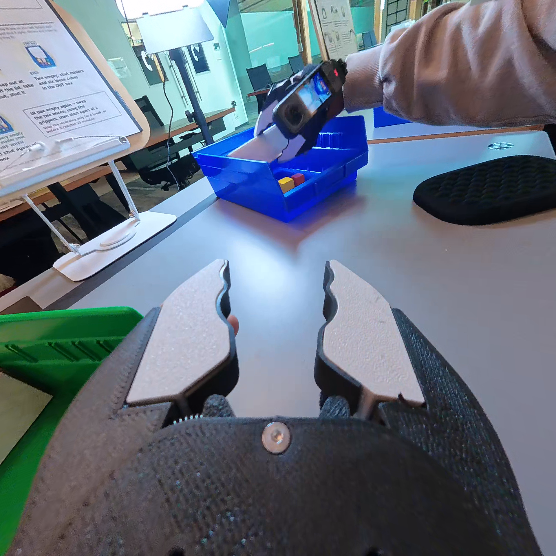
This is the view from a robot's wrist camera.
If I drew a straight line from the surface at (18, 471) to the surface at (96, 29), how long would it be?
roughly 554.0cm

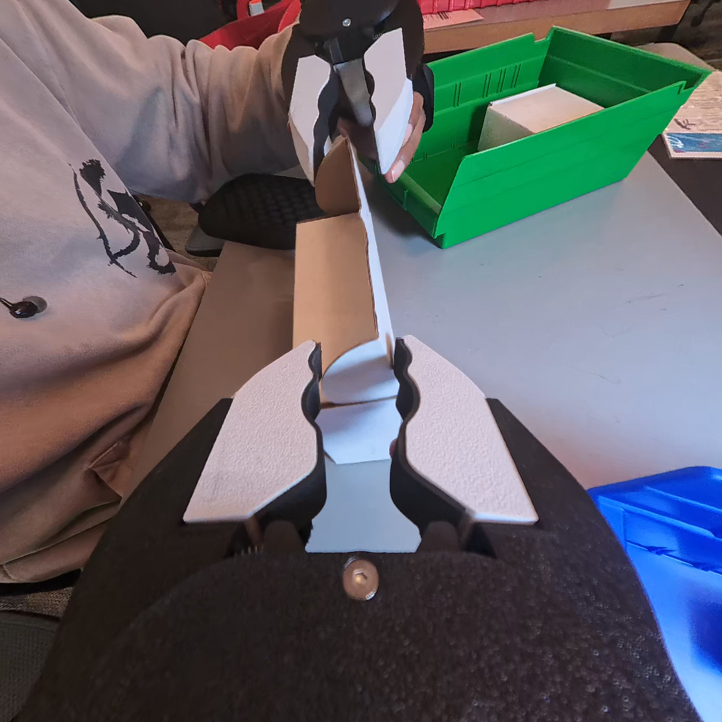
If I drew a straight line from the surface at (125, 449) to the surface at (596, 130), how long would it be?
roughly 52.5cm

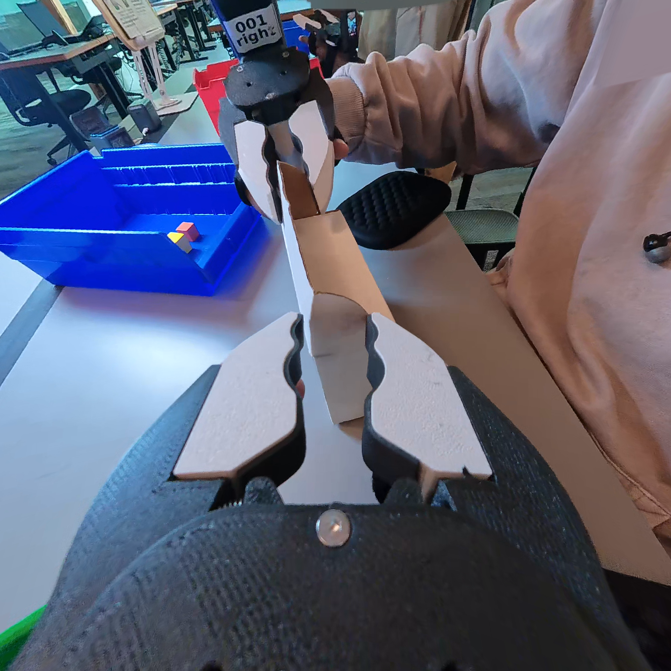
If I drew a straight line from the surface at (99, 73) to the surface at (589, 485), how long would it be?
roughly 419.9cm

